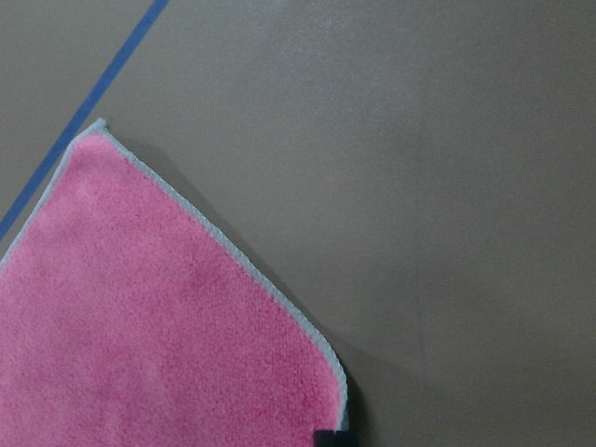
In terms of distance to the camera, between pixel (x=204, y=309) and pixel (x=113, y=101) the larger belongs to pixel (x=113, y=101).
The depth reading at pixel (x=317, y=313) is 0.198 meters.
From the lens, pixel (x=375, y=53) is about 0.205 meters away.
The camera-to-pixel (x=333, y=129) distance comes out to 0.207 meters.
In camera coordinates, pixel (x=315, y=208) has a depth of 0.205 meters.
